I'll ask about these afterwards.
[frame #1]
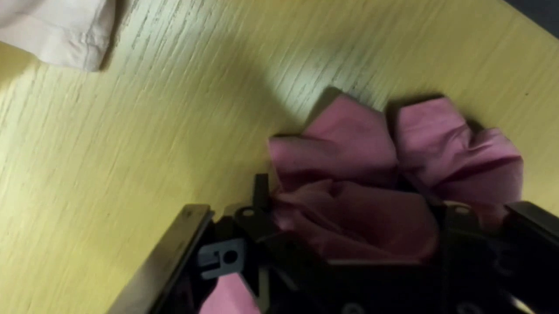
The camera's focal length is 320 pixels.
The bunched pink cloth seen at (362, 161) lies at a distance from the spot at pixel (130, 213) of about 14cm.
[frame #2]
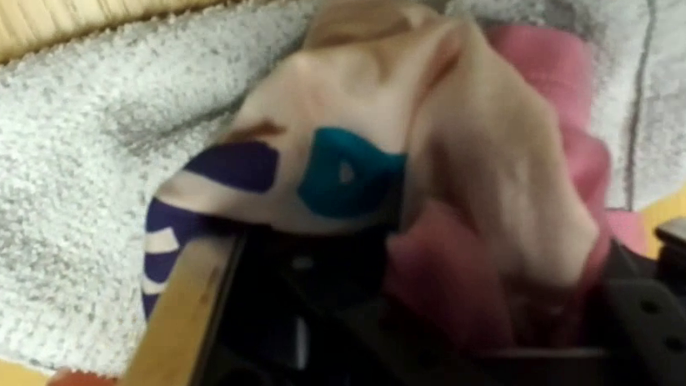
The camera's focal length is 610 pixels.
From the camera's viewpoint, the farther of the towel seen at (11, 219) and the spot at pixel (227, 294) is the towel seen at (11, 219).
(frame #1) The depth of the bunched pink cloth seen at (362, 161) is 18cm.
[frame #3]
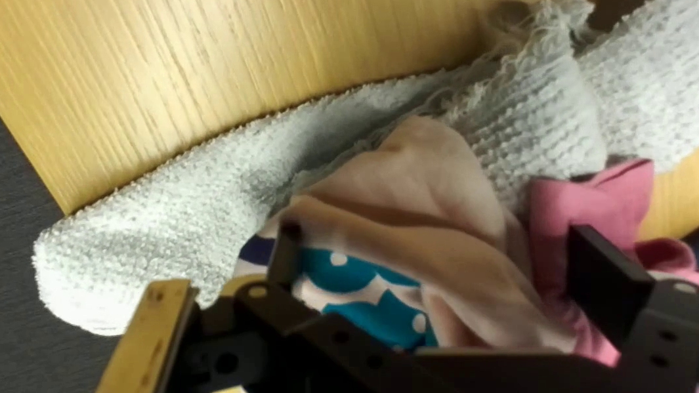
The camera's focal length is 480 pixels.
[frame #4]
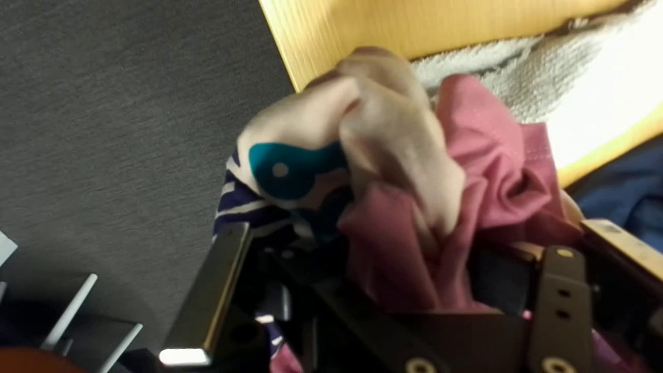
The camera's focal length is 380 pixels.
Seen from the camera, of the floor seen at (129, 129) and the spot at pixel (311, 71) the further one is the floor seen at (129, 129).
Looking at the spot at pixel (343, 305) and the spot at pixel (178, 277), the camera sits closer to the spot at pixel (343, 305).
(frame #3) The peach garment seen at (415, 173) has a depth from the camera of 16cm.
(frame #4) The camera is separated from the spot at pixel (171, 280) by 162cm.
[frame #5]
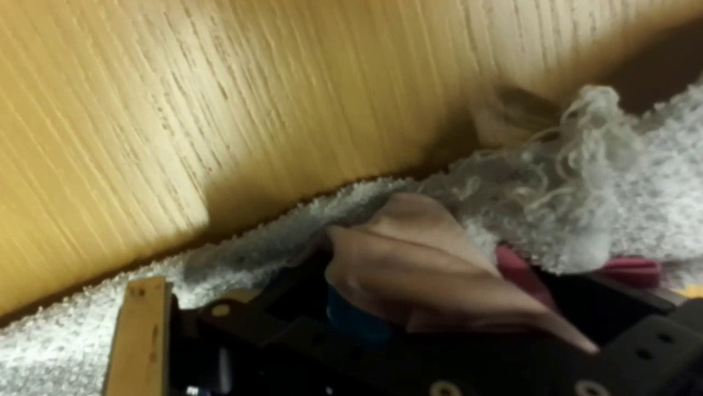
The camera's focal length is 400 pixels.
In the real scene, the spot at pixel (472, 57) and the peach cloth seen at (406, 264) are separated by 7cm, point to point.
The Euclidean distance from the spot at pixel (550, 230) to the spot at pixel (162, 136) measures 12cm.
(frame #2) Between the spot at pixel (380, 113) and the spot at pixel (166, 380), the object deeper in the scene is the spot at pixel (380, 113).
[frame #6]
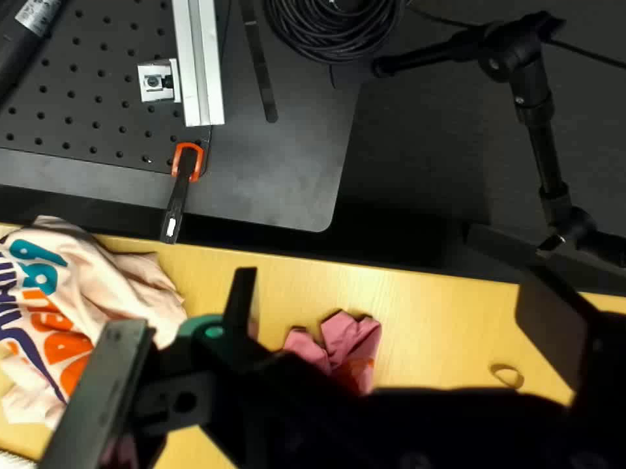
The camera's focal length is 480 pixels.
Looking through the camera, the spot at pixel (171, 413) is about 10cm away.
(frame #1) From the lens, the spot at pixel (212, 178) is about 20cm away.
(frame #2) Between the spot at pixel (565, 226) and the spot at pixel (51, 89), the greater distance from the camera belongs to the spot at pixel (51, 89).
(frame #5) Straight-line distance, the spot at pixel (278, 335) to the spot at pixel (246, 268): 5cm.
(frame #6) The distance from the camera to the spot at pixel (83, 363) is 47cm.
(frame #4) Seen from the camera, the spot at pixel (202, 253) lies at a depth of 152cm.
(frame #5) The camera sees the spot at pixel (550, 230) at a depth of 12cm.
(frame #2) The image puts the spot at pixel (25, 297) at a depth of 19cm.
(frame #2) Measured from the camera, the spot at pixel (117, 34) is 17cm away.
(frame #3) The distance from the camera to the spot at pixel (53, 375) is 126cm.
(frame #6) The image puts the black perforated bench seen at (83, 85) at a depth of 48cm.
